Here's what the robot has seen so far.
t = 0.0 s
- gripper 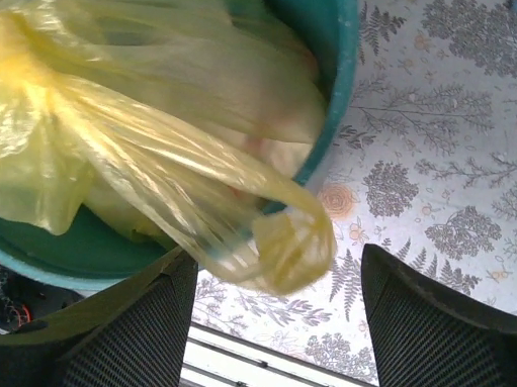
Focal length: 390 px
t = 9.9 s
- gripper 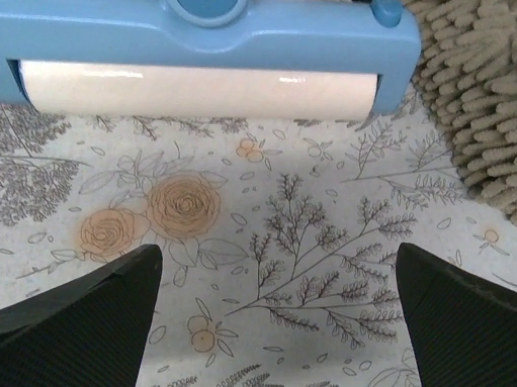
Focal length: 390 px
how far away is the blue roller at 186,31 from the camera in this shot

Around 18.6 centimetres.

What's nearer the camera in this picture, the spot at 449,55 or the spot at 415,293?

The spot at 415,293.

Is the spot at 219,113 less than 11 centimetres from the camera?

No.

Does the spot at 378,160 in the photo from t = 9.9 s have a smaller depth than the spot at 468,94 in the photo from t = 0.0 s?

Yes.

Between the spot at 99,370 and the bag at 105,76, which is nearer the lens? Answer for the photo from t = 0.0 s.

The spot at 99,370.

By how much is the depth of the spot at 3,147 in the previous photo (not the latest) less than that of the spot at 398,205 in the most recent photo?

6.3 centimetres.

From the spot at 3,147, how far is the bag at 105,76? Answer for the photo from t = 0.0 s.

Around 5.0 centimetres.

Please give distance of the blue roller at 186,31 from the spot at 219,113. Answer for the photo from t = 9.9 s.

Around 5.0 centimetres.

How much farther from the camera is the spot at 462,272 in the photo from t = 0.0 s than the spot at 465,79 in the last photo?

17.5 centimetres.

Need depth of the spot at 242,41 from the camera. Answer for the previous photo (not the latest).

Around 25.4 centimetres.

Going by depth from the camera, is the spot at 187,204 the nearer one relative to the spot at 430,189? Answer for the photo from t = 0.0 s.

Yes.

